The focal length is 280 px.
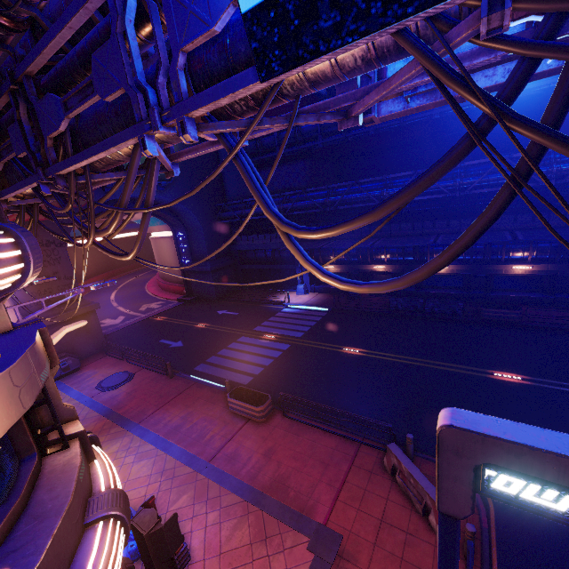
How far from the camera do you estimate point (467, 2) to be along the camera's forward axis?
2.61 metres

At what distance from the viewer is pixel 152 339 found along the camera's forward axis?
24609mm

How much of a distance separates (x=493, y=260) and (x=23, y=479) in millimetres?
27972

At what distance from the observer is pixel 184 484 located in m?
10.4

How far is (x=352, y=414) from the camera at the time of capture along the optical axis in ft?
36.0

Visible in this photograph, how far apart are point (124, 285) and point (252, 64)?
53238 millimetres

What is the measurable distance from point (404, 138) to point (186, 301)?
31.6 m

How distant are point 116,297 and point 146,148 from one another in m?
43.3

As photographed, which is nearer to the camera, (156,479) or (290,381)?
(156,479)

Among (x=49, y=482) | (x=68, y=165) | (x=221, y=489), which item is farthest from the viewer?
(x=221, y=489)

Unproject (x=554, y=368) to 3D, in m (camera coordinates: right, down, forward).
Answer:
(13.46, 4.19, 14.20)

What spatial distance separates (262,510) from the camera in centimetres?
911

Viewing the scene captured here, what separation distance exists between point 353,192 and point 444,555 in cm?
2507

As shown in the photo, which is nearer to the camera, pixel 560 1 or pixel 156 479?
pixel 560 1

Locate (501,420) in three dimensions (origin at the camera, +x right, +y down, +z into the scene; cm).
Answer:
(182, 114, 239)

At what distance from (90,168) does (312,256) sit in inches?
923

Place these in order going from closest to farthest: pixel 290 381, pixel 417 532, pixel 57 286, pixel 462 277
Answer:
1. pixel 417 532
2. pixel 290 381
3. pixel 57 286
4. pixel 462 277

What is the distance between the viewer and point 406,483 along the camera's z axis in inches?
353

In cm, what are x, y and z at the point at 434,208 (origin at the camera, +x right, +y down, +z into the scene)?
(1248, -633, 2370)

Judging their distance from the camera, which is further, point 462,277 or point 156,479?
point 462,277

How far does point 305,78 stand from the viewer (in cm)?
407

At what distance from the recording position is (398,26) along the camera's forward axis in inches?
108

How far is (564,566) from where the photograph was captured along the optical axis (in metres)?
7.05
